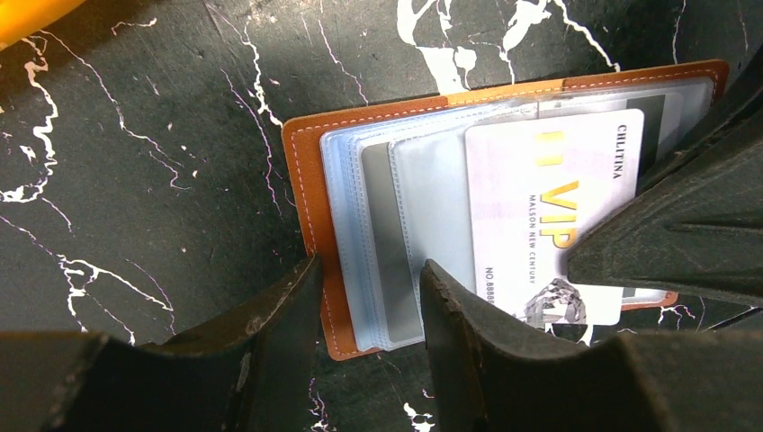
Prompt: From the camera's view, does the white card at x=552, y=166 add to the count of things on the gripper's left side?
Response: no

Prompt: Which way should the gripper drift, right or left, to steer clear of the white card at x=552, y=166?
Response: left

